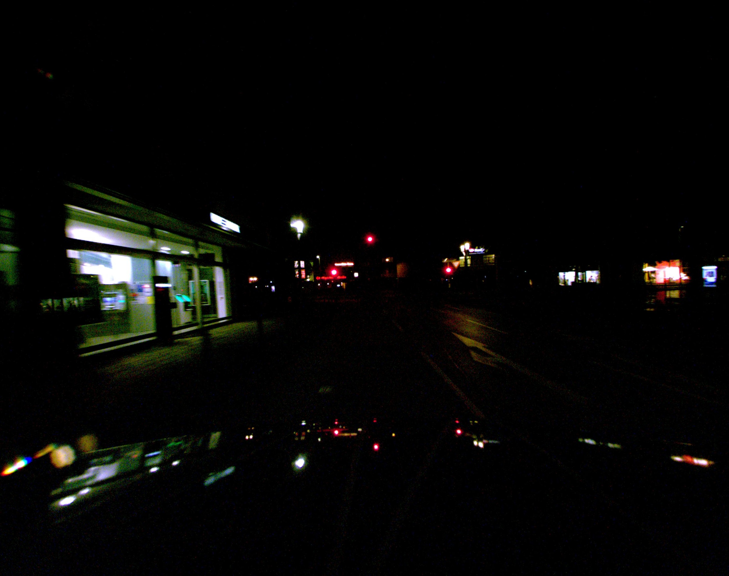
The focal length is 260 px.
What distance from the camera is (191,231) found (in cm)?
742

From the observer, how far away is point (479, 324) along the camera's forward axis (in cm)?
983

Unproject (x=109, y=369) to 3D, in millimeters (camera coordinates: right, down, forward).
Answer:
(-5611, 1716, 5605)

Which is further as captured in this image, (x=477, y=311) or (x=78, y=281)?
(x=477, y=311)

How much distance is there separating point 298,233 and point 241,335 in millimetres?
4965

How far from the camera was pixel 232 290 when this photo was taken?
11911 mm

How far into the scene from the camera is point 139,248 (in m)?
9.52

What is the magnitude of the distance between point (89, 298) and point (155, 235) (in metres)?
2.71

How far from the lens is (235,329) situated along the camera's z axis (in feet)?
34.6

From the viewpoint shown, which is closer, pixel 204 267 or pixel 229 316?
pixel 204 267

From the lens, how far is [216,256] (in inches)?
451

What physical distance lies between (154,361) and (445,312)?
40.9ft

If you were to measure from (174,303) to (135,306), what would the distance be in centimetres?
311

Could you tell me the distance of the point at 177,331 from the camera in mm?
8557

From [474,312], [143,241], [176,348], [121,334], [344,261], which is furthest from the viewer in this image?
[344,261]

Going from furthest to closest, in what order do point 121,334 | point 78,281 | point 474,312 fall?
1. point 474,312
2. point 121,334
3. point 78,281

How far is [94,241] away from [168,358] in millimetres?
4820

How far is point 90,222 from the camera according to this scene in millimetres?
6204

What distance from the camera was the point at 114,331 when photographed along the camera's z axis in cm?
947

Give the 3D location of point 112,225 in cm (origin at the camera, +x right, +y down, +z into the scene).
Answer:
(-662, -171, 670)

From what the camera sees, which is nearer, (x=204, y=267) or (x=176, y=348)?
(x=176, y=348)

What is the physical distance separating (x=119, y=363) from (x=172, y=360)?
1238mm

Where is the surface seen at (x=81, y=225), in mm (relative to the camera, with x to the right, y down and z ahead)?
(-6978, -1601, 6290)
